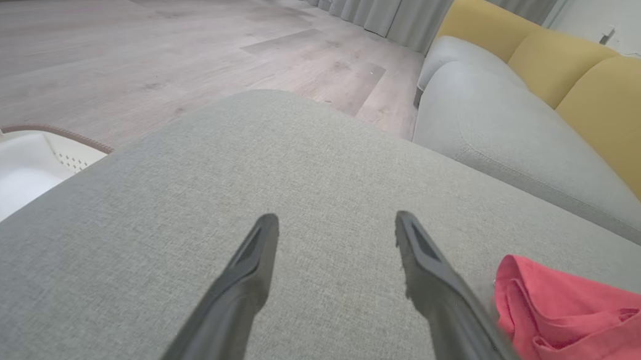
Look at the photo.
The spot at pixel x=601, y=245 is less than 80 centimetres from camera, true? (Y/N)
Y.

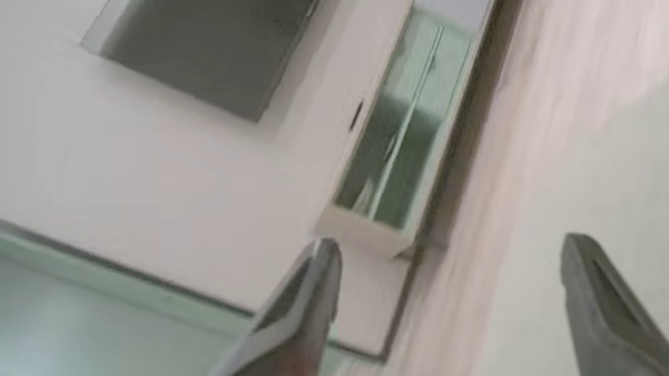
The pale wall at x=11, y=101 is less than 420 centimetres from camera, true? (Y/N)
Y.

